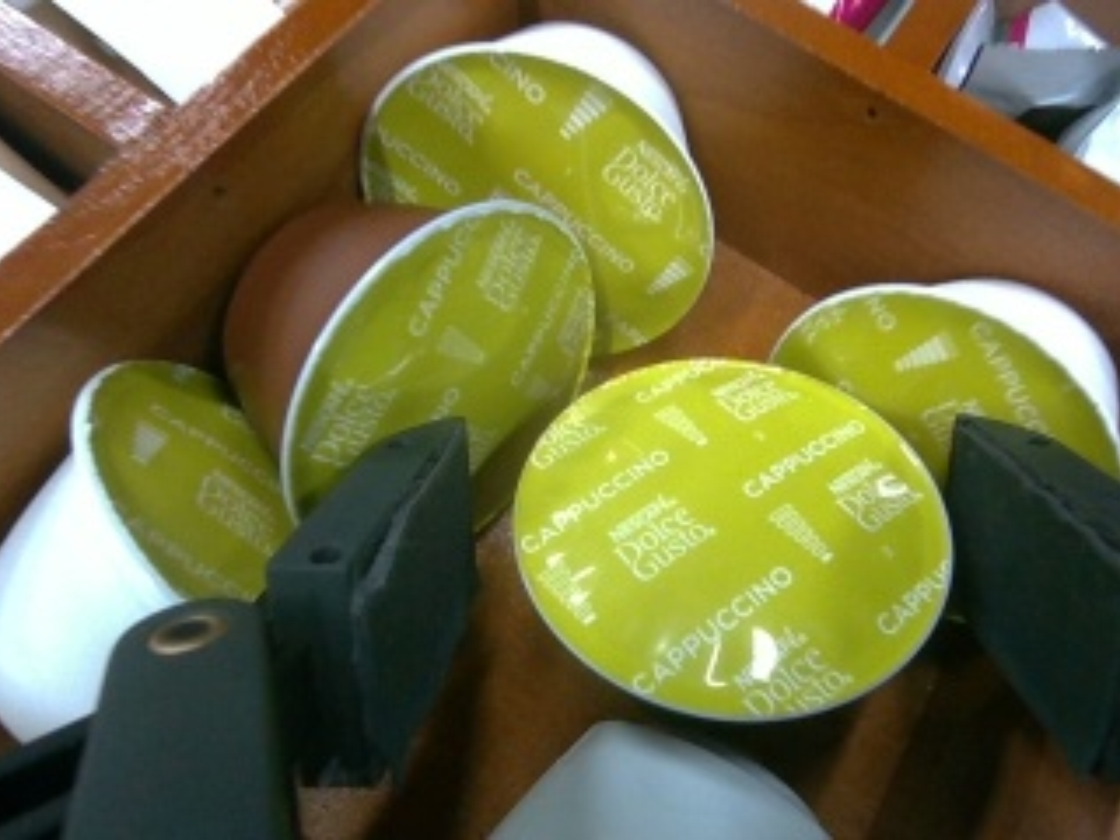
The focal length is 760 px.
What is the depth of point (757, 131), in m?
0.119
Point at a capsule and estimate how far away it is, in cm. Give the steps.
Location: (733, 533)
Opposite edges: (516, 539), (950, 539)
Size in pixels = 950 - 516 = 434 px
Physical size ≈ 4.7 cm
Depth = focal length × physical size / size in pixels = 760 × 4.7 / 434 = 8.2 cm
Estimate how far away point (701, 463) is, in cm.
8.6
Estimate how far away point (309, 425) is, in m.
0.078
